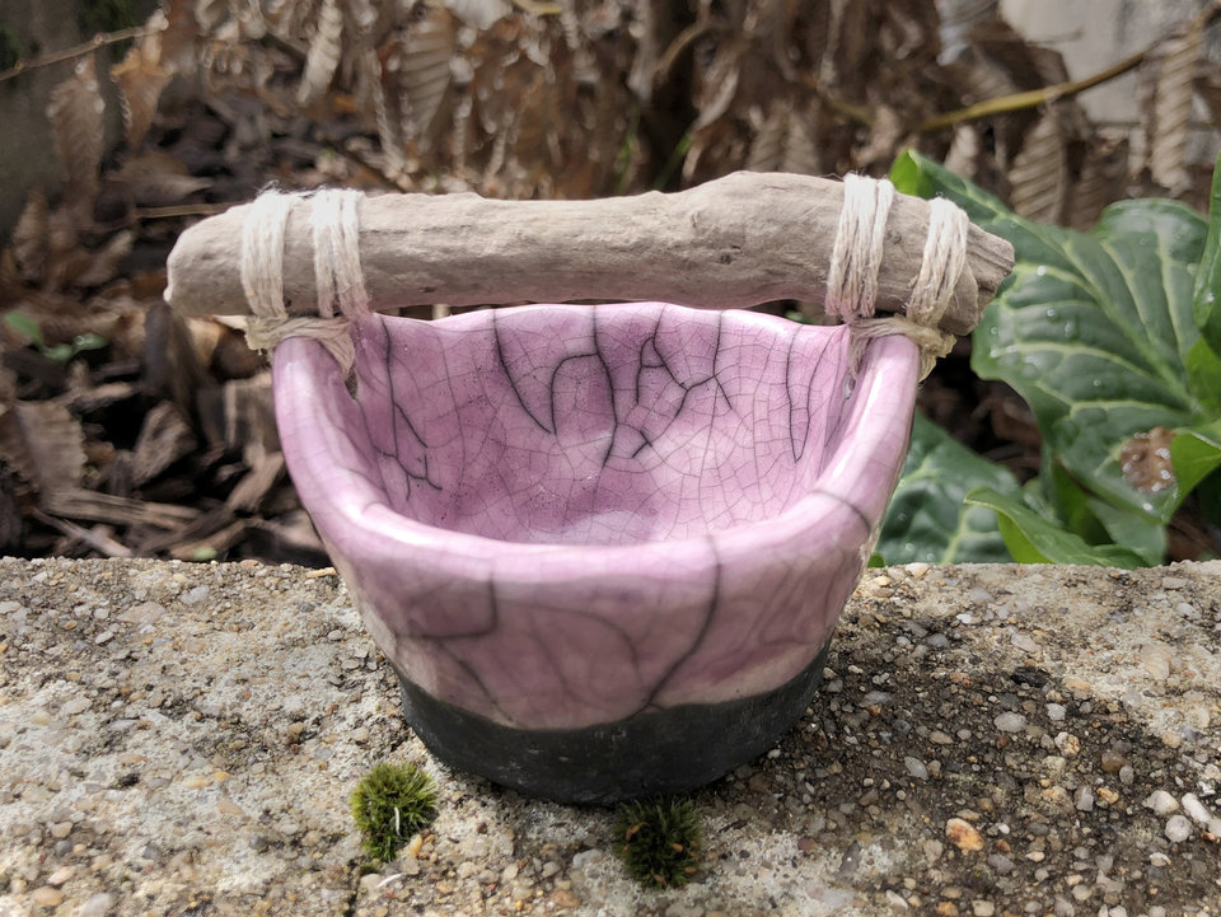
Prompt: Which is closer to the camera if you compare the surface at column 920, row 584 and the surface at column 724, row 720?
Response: That would be the surface at column 724, row 720.

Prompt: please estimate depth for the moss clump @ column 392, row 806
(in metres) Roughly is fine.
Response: It's 0.23 m away.

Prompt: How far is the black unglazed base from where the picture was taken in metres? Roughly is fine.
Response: It's 0.22 m away.

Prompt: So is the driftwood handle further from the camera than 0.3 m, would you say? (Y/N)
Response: N.

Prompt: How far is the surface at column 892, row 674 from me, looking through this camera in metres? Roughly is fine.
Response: The depth is 0.26 m.

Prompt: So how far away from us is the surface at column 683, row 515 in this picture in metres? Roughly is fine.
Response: Depth: 0.28 m.

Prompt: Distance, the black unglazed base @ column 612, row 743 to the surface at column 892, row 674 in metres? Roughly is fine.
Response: About 0.07 m, straight-line.

